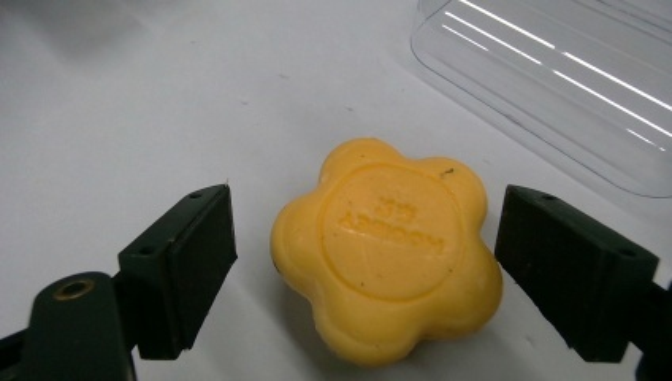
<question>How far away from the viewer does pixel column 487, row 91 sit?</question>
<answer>roughly 15.2cm</answer>
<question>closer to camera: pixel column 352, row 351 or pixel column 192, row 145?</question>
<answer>pixel column 352, row 351</answer>
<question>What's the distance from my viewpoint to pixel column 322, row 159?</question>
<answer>roughly 14.1cm</answer>
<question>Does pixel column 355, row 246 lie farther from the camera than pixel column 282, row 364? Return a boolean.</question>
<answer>false</answer>
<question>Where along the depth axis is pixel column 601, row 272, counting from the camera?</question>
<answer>roughly 6.4cm</answer>
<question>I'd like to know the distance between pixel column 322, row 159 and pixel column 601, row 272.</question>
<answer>roughly 9.8cm</answer>
